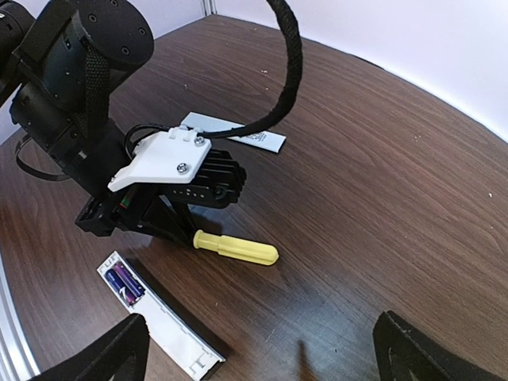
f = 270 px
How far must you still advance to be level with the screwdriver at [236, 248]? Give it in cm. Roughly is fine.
14 centimeters.

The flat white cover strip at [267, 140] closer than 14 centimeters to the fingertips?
No.

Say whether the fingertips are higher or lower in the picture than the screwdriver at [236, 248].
Lower.

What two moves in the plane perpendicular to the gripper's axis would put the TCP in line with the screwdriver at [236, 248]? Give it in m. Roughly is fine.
Left by 0.02 meters, then down by 0.06 meters.

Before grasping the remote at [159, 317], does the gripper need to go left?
Yes.

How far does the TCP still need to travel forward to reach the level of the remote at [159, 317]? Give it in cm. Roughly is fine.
8 centimeters.

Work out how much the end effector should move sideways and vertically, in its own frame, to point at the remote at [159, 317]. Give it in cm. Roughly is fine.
Left by 9 centimeters, then down by 10 centimeters.

